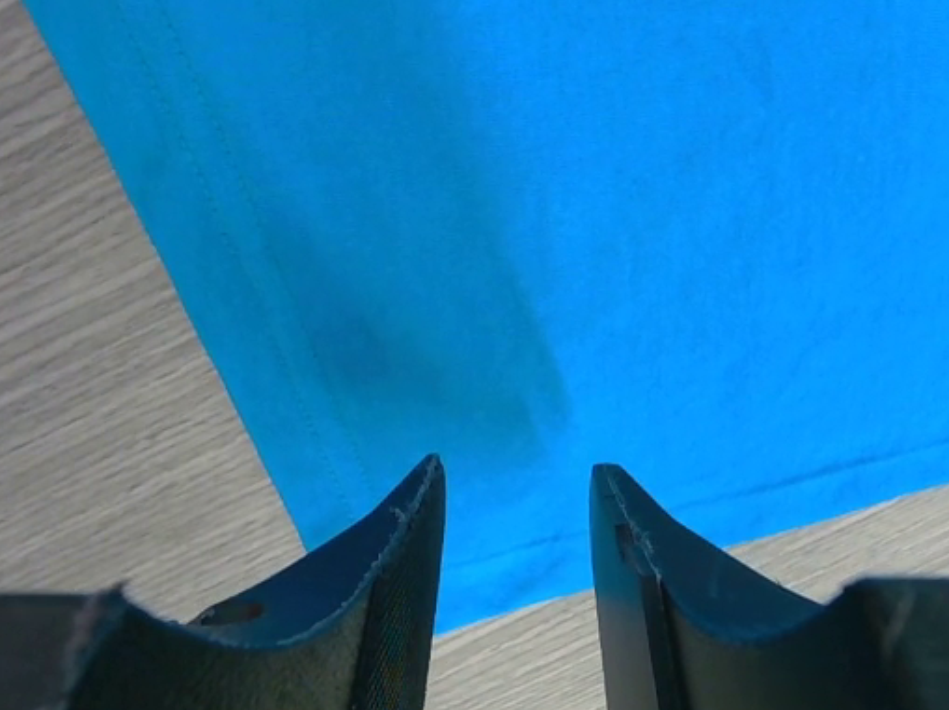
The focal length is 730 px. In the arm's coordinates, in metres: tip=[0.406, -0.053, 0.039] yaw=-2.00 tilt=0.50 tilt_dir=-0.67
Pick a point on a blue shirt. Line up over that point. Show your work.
Blue shirt: at (687, 176)
Spot straight below the gripper: (509, 423)
Offset right in the picture ≈ 0.037 m
Offset up in the picture ≈ 0.056 m
Picture right, in the arm's axes = (cos(yaw), sin(yaw)) = (cos(-2.00), sin(-2.00)) = (-0.416, -0.909)
Picture up, in the arm's axes = (-sin(yaw), cos(yaw)) = (0.909, -0.416)
Move = offset right × picture right + offset up × picture up = 0.037 × (-0.416, -0.909) + 0.056 × (0.909, -0.416) = (0.036, -0.057) m
New position = tip + move = (0.406, -0.053) + (0.036, -0.057) = (0.442, -0.110) m
Length of the move = √(0.036² + (-0.057)²) = 0.067 m
Already lined up (within 0.02 m)? 0.067 ≥ 0.02, so no
